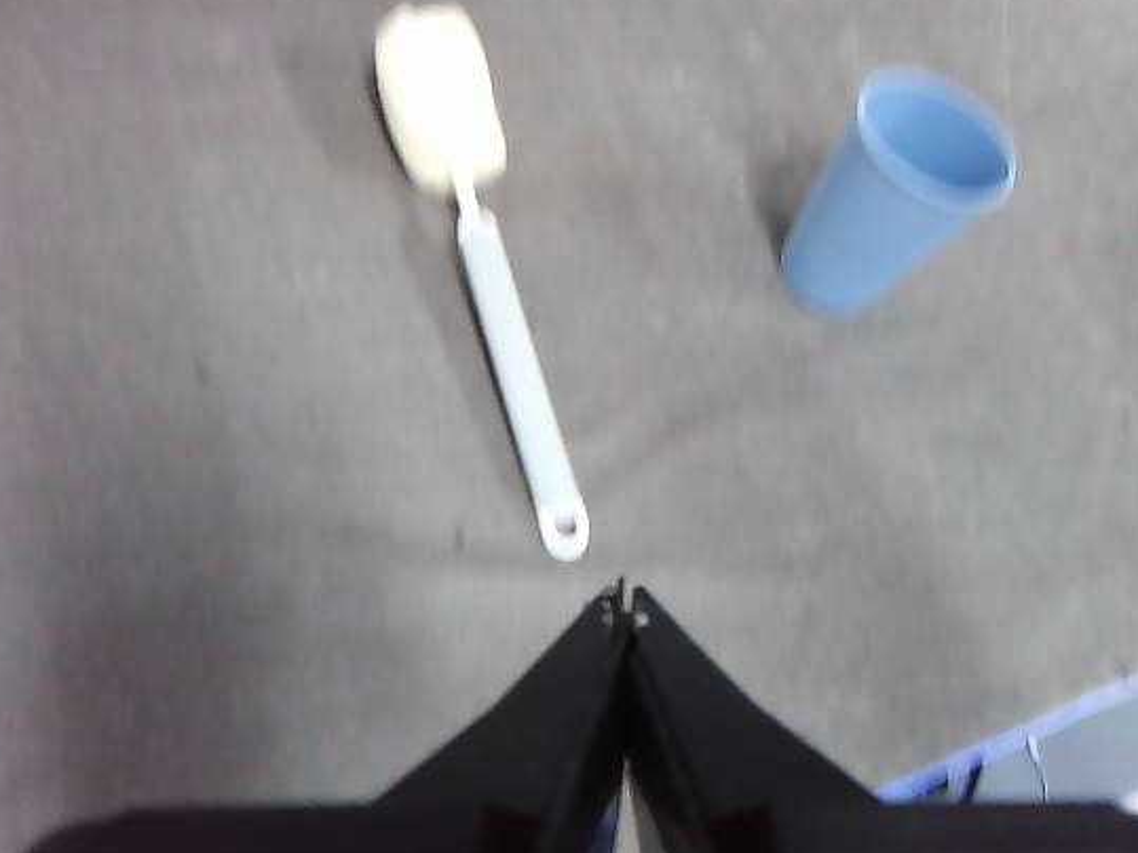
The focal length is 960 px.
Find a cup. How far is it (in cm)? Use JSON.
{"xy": [925, 161], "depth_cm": 47.5}
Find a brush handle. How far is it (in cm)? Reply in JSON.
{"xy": [562, 520], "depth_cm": 38.9}
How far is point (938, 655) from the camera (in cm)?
42.4
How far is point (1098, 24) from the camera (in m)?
0.77
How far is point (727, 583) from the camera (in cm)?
40.6
